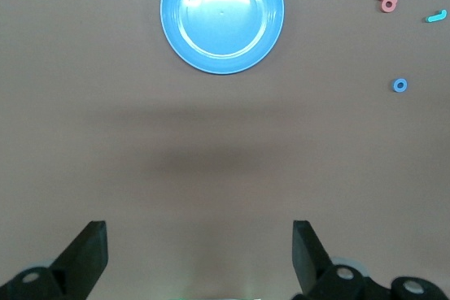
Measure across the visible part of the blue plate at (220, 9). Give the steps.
Physical span ≈ 19.7 cm
Edges: (160, 9), (283, 9)
Span in the image = 283 - 160 = 123 px
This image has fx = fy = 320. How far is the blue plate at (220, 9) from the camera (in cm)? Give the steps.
Depth = focal length × physical span / span in the image = 320 × 19.7 / 123 = 51.3 cm
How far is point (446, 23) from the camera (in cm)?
54.5
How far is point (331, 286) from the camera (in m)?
0.10
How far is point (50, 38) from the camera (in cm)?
52.0
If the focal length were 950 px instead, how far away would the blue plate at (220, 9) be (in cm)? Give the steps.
Depth = focal length × physical span / span in the image = 950 × 19.7 / 123 = 152.2 cm
